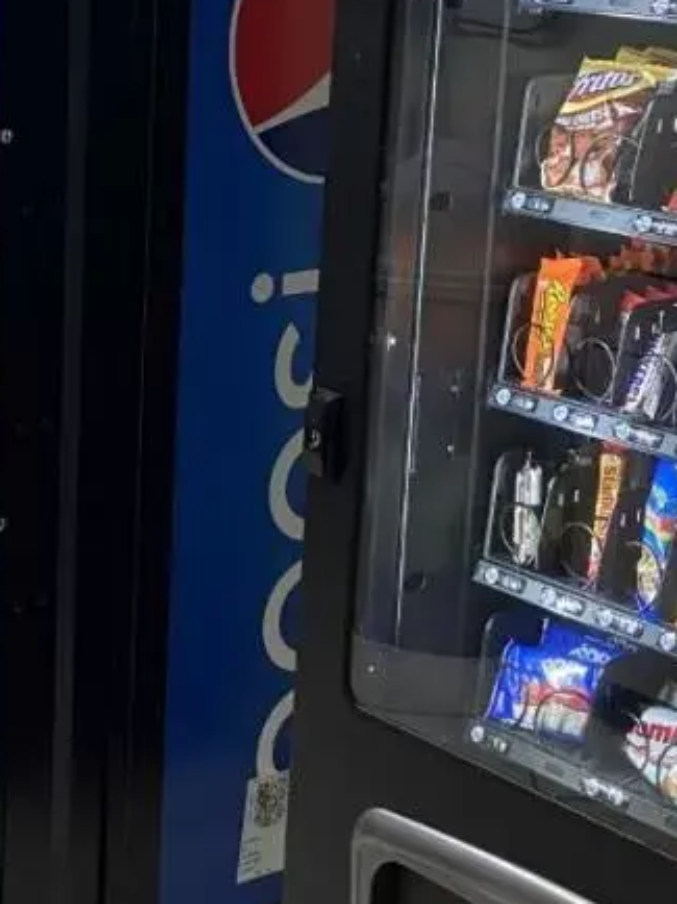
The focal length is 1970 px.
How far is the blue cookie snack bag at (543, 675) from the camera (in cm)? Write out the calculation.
Opposite edges: (569, 627), (529, 734)
True size ≈ 11.9 cm
Apparent size = √((569 − 529)² + (734 − 627)²) = 114 px
Distance = focal length × true size / apparent size = 1970 × 11.9 / 114 = 205.6 cm
